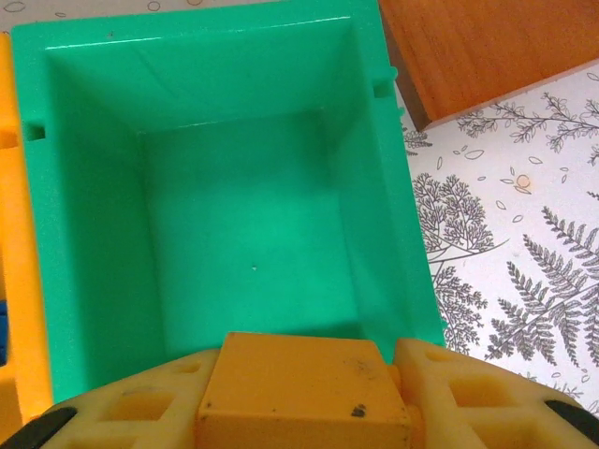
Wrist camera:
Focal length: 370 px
Give a pixel on the brown board, and its distance along the optical axis in centimeters. -> 487,47, 19.1 cm
How far does the camera sit from point 249,227? -> 19.0 cm.
Find an orange lego. Give the pixel, then the depth in centimeters. -> 299,388, 6.7 cm
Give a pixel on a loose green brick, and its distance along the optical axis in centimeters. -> No loose green brick in view, so I can't say.
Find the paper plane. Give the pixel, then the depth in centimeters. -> I can't find the paper plane in this picture.
